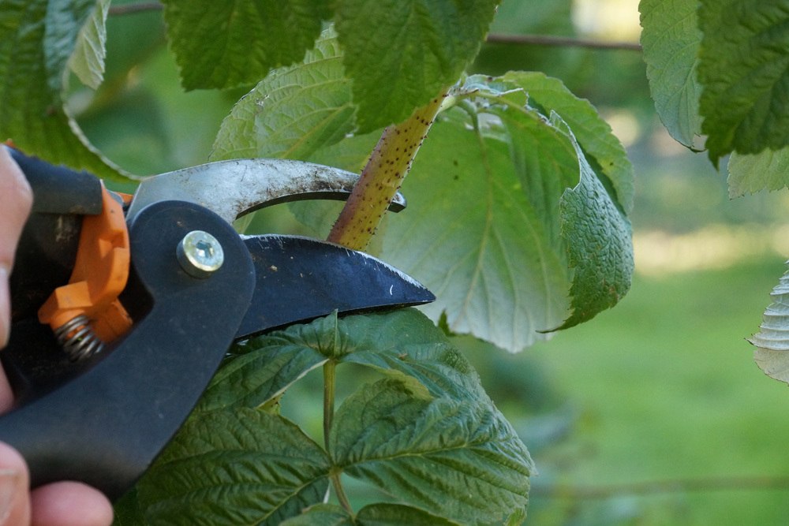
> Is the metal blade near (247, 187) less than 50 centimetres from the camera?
yes
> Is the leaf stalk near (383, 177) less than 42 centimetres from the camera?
yes
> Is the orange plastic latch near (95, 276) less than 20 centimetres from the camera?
no
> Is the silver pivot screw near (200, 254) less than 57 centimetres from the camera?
yes
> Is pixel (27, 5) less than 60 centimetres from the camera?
yes
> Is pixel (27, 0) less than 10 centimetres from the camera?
no
